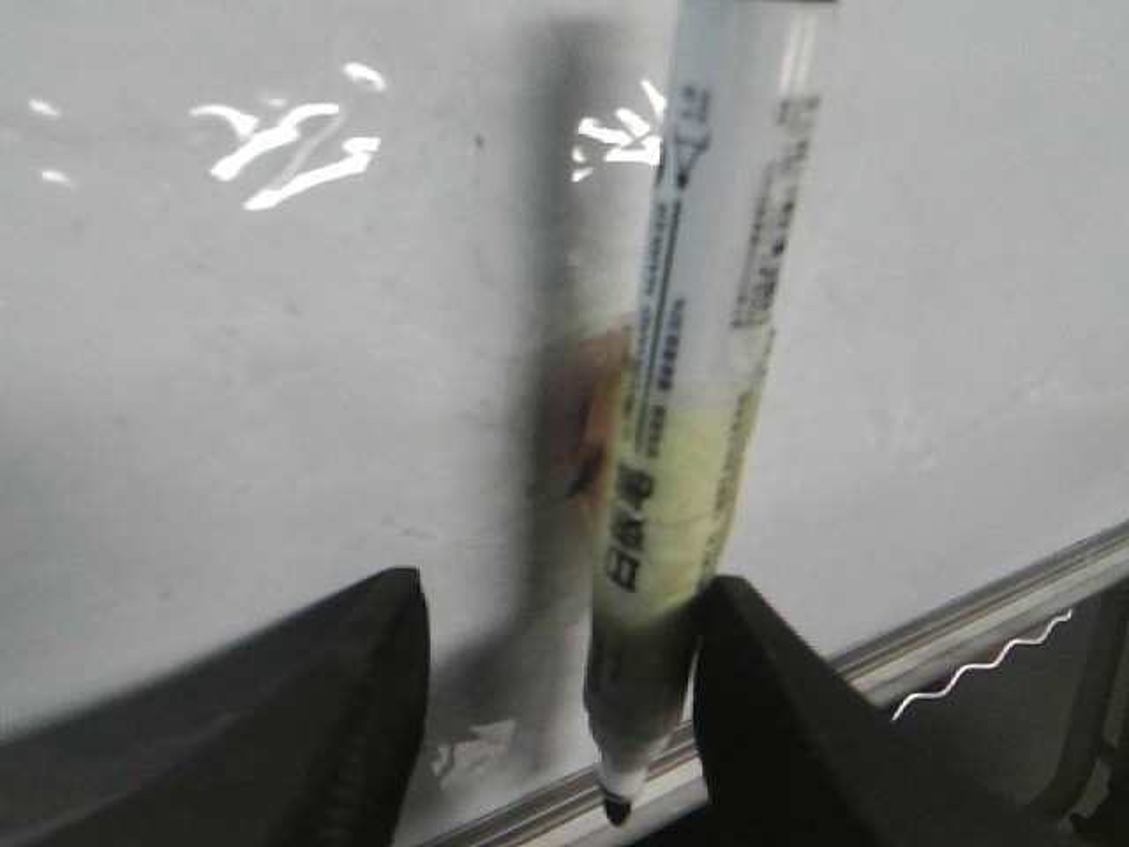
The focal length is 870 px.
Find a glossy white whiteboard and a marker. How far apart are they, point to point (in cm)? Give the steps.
Glossy white whiteboard: pixel (314, 246), depth ≈ 9.1 cm
Marker: pixel (747, 66), depth ≈ 7.7 cm
Gap across the image ≈ 4.4 cm
Depth gap = 9.1 - 7.7 = 1.4 cm
Distance = sqrt(gap across the image^2 + depth gap^2) = sqrt(4.4^2 + 1.4^2) = 4.6 cm
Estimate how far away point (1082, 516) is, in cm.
24.1
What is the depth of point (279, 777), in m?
0.069
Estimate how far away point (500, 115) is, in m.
0.098
